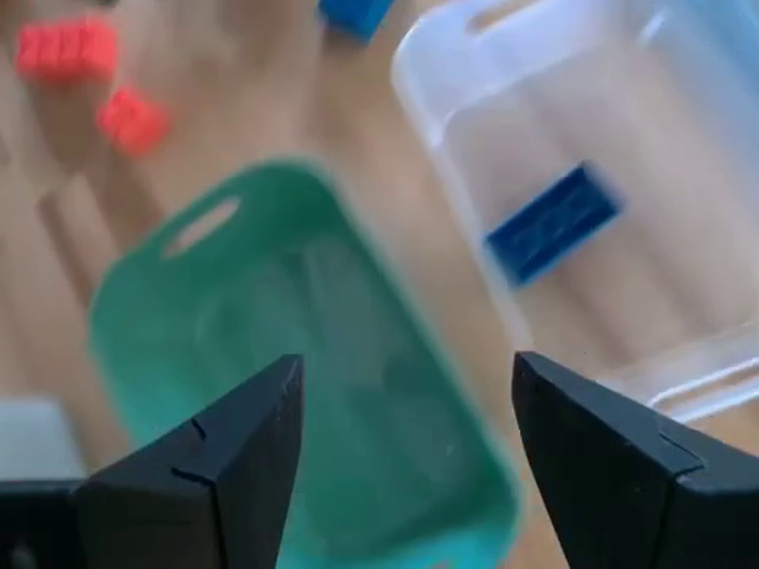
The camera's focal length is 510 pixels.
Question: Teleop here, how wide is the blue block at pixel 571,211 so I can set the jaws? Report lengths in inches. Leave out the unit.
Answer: 1.2

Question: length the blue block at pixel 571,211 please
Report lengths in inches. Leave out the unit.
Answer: 2.5

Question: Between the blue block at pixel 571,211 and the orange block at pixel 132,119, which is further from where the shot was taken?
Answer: orange block

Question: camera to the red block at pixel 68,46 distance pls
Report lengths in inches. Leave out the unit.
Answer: 13.5

